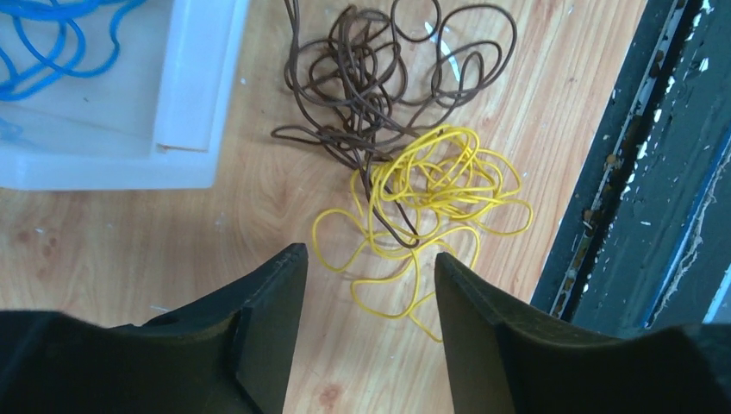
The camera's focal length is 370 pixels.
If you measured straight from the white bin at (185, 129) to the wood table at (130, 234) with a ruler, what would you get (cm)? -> about 7.6 centimeters
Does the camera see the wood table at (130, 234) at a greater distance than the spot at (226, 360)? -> yes
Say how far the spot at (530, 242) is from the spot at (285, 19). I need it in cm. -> about 18.8 centimeters
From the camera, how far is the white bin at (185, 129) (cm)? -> about 13.7 centimeters
